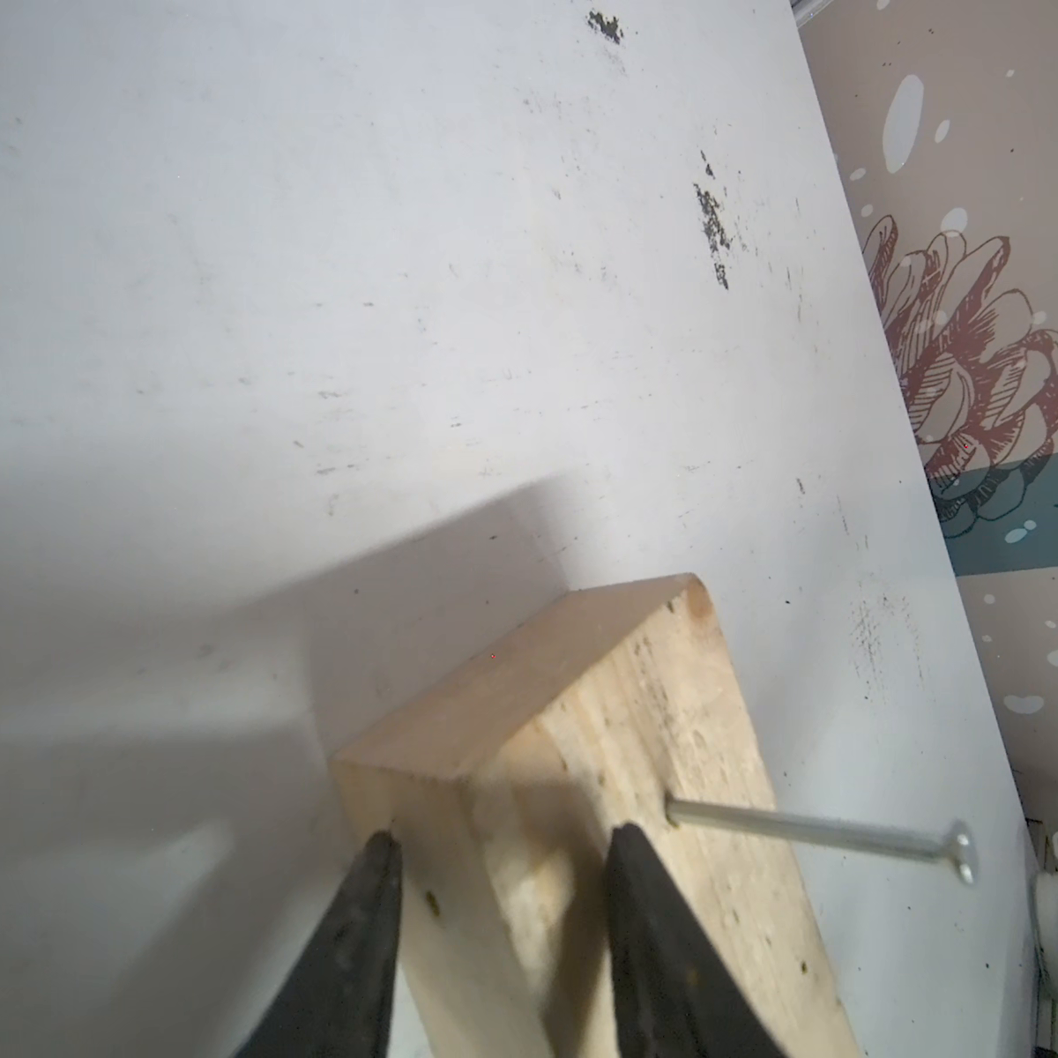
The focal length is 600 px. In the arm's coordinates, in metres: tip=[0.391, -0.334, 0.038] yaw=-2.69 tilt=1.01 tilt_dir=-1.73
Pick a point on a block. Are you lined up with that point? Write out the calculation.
Block: at (571, 780)
Going straight down, the gripper lands at: (499, 854)
Error right in the image ≈ 0.003 m
Error up in the image ≈ 0.012 m
Image right, in the arm's axes = (cos(yaw), sin(yaw)) = (cos(-2.69), sin(-2.69)) = (-0.900, -0.436)
Image up, in the arm's axes = (-sin(yaw), cos(yaw)) = (0.436, -0.900)
Move = error right × image right + error up × image up = 0.003 × (-0.900, -0.436) + 0.012 × (0.436, -0.900) = (0.003, -0.012) m
New position = tip + move = (0.391, -0.334) + (0.003, -0.012) = (0.394, -0.346) m
Distance to move = √(0.003² + (-0.012)²) = 0.012 m
Lined up (within 0.02 m)? 0.012 < 0.02, so yes
